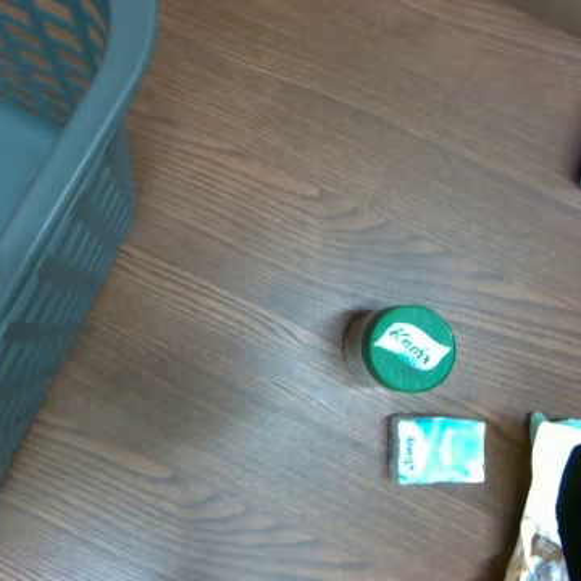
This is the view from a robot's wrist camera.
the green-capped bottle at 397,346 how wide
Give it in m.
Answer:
0.063 meters
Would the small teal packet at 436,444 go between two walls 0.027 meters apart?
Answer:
No
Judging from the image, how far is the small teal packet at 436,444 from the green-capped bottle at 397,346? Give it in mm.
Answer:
110 millimeters
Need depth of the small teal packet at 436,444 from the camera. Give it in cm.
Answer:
43.5 centimeters
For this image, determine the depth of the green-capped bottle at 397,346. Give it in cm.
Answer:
38.7 centimeters
